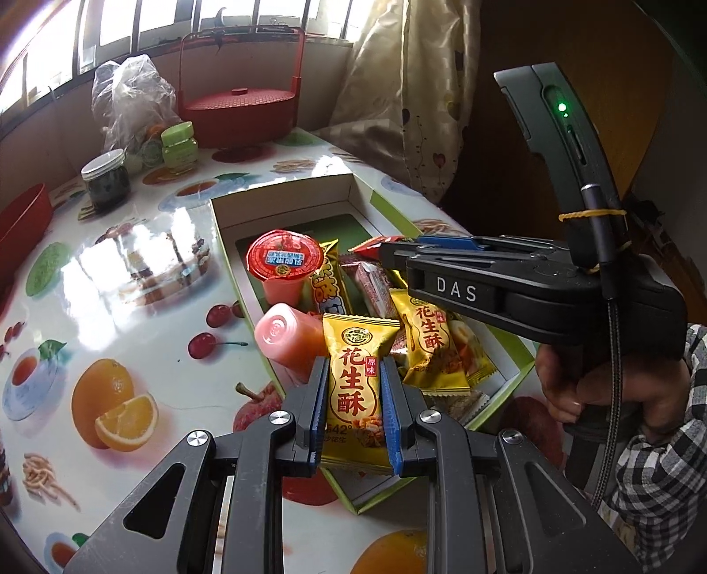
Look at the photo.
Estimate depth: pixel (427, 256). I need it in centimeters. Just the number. 11.3
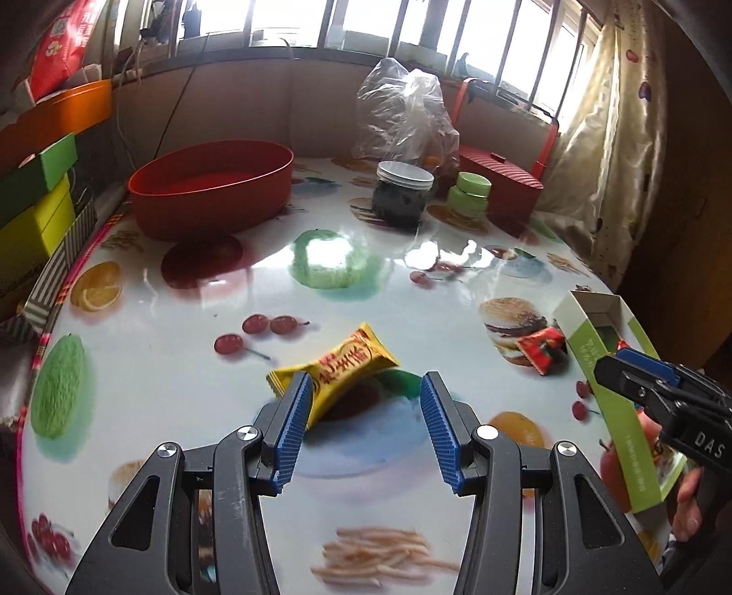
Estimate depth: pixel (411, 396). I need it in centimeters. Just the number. 17.4
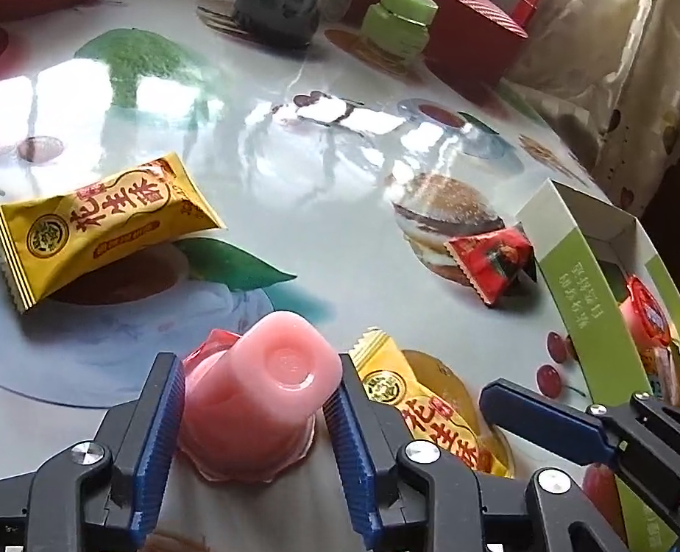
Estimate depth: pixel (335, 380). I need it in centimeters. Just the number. 10.4
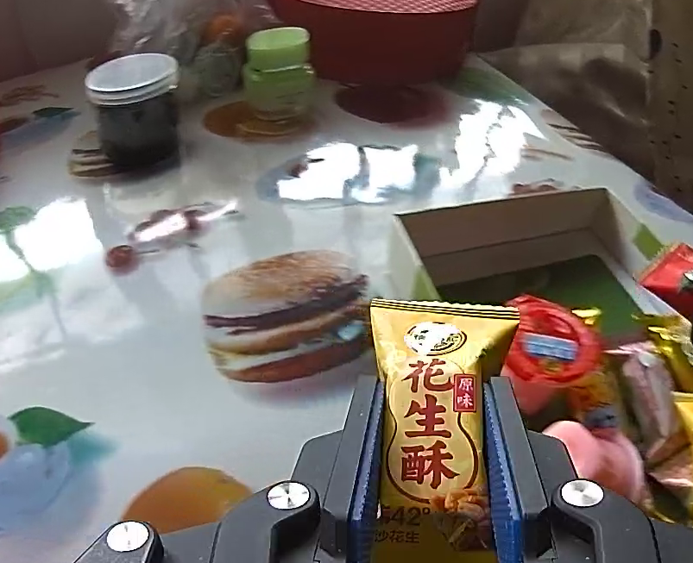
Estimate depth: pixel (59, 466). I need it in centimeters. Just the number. 20.3
